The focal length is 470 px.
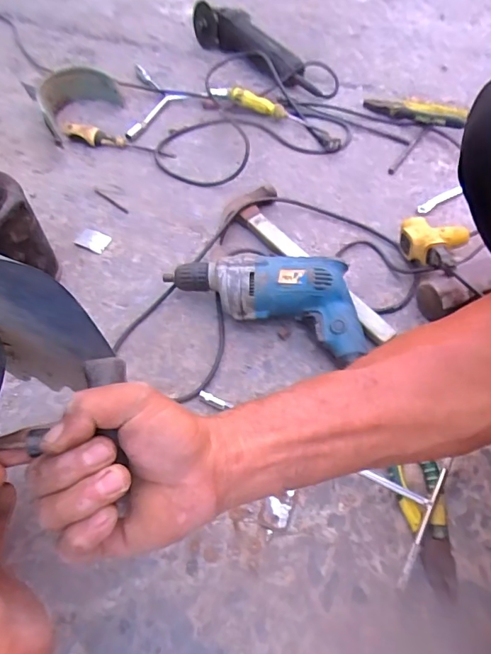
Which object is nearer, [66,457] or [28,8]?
[66,457]

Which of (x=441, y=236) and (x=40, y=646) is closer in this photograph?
(x=40, y=646)

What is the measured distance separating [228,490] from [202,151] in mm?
729

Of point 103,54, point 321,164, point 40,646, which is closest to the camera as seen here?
point 40,646

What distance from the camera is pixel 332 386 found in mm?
313

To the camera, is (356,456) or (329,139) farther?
(329,139)

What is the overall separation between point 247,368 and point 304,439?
31.9 cm

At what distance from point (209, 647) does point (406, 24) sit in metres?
1.296

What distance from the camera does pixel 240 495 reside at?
0.287m

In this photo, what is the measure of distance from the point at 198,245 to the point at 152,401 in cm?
49.6

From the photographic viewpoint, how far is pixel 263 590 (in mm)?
473

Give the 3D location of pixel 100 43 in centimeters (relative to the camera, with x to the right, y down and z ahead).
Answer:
(-33.5, -65.4, 109.5)

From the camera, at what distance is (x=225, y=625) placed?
18.01 inches

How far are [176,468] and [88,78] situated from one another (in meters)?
0.886

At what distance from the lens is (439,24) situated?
1127 mm

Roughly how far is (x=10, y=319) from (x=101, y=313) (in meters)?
0.288

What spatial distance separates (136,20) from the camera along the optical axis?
45.70 inches

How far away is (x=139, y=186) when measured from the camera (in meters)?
0.815

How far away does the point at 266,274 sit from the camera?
23.83 inches

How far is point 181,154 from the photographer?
862 mm

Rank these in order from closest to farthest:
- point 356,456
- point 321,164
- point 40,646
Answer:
point 40,646, point 356,456, point 321,164

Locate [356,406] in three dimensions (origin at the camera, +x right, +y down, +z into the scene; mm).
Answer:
(72, 52, 304)

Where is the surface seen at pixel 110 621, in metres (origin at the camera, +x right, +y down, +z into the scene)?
(-0.135, 0.296, 0.464)
